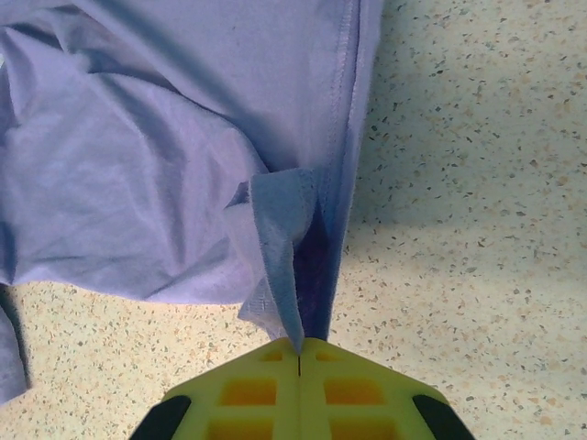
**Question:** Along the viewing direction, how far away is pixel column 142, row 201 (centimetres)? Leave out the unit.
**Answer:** 23.6

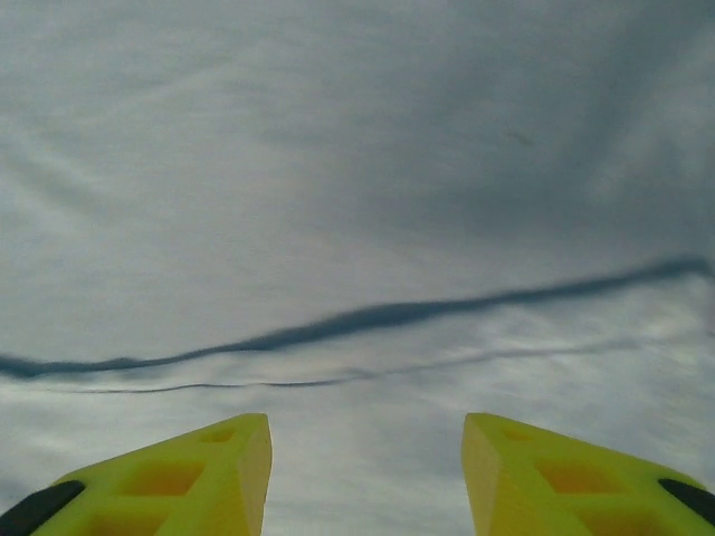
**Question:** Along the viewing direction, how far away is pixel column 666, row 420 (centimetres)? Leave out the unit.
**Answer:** 15.0

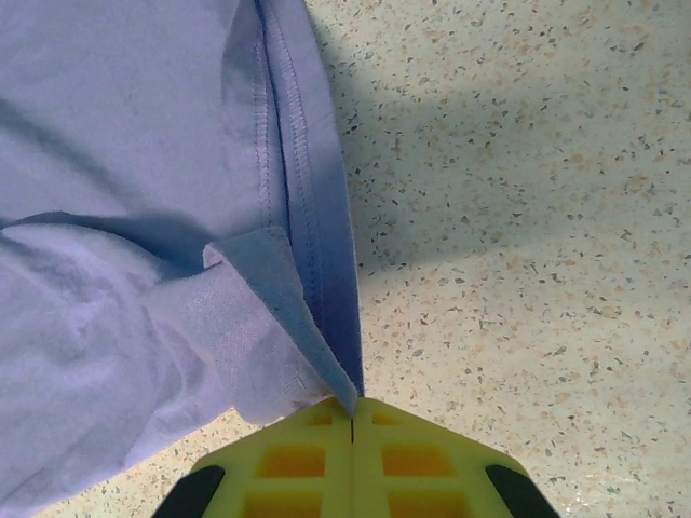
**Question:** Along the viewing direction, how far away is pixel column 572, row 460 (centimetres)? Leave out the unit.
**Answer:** 15.1

